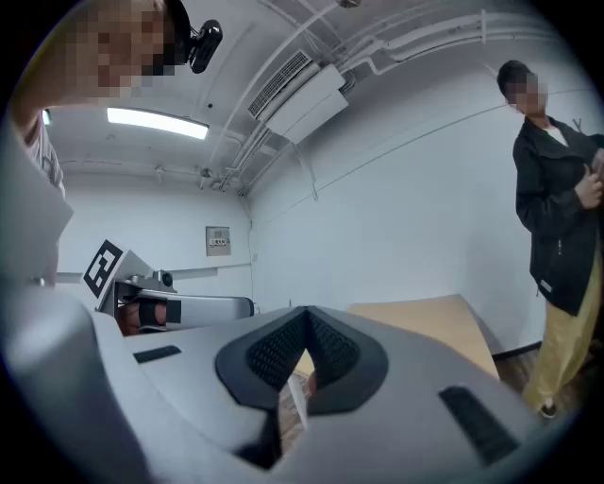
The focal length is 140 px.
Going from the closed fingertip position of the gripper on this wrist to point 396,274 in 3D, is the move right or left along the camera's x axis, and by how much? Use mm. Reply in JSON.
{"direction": "right", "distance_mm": 826}

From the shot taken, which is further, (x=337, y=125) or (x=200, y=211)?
(x=200, y=211)

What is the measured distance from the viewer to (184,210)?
2061 mm

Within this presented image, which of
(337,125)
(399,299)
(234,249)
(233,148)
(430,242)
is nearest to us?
(430,242)

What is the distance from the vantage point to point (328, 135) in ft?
5.259

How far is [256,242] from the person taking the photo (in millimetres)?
2719

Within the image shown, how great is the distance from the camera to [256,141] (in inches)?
69.49

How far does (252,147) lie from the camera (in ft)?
6.150

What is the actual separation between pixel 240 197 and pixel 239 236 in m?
0.880

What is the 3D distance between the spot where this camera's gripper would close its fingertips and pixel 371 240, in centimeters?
135.0

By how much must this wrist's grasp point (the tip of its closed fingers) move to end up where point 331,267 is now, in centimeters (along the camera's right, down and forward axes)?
(31.0, 27.0, 148.6)

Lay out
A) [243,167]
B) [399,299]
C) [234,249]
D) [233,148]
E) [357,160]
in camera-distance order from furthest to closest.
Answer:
1. [234,249]
2. [243,167]
3. [233,148]
4. [357,160]
5. [399,299]

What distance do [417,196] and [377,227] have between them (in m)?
0.449

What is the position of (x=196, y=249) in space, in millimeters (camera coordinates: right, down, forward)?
(-1848, 178, 2091)

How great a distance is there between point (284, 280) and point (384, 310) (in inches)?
58.49

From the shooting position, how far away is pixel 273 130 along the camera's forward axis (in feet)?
4.754

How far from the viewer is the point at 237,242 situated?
259.5 centimetres

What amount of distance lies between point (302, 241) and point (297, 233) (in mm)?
137

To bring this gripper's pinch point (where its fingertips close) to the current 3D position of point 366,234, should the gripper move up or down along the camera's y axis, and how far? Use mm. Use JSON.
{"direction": "up", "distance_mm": 90}

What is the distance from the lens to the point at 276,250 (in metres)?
2.271

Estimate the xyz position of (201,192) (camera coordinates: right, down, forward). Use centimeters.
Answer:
(-198.8, -88.8, 231.8)

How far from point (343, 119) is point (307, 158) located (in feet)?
2.326

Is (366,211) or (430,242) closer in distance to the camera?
(430,242)

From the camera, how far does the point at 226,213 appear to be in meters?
2.575

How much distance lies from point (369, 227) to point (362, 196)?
12.69 inches

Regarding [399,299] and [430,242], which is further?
[399,299]

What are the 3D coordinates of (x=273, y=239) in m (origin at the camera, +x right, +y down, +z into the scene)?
(-0.531, 0.016, 2.335)
